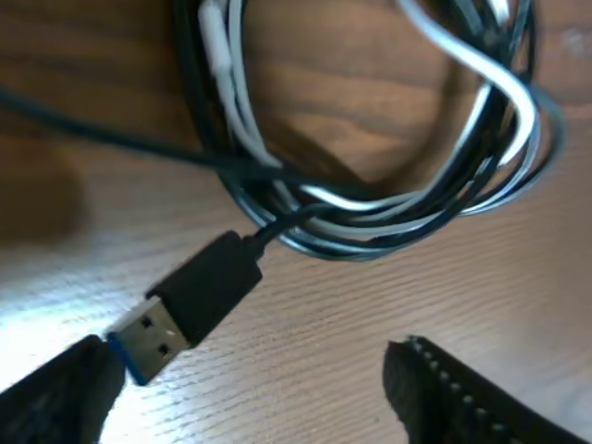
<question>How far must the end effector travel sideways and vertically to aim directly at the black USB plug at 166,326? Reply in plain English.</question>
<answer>Aiming the tool tip at the black USB plug at 166,326 without moving forward requires 2 cm left and 1 cm up.</answer>
